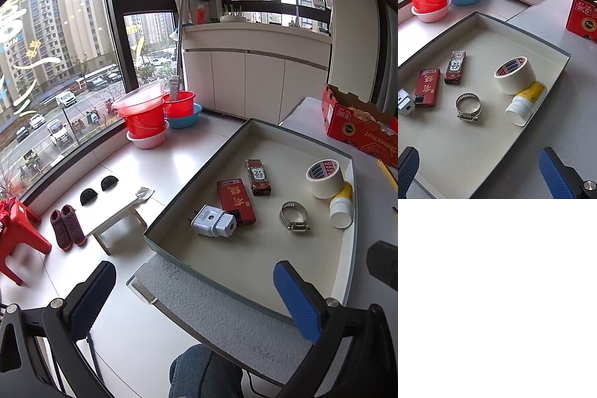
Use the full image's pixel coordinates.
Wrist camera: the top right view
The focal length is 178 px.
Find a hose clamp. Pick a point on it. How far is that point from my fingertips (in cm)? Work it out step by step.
Where the fingertips would meet: at (480, 149), depth: about 12.9 cm
Hose clamp: at (468, 107), depth: about 25.3 cm
Ahead = object depth - fingertip depth = 25.3 - 12.9 = 12.4 cm
Right of the fingertips: about -1.6 cm
Down from the fingertips: about -2.7 cm
Distance = sqrt(ahead^2 + right^2 + down^2) = sqrt(12.4^2 + (-1.6)^2 + (-2.7)^2) = 12.8 cm
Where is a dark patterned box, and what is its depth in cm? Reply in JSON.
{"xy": [455, 67], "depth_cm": 28.0}
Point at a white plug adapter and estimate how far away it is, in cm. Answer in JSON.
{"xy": [402, 103], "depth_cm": 23.2}
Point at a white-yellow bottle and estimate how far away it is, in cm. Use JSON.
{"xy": [525, 103], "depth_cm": 21.8}
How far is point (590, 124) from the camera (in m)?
0.23
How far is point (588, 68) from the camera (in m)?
0.29
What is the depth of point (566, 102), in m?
0.26
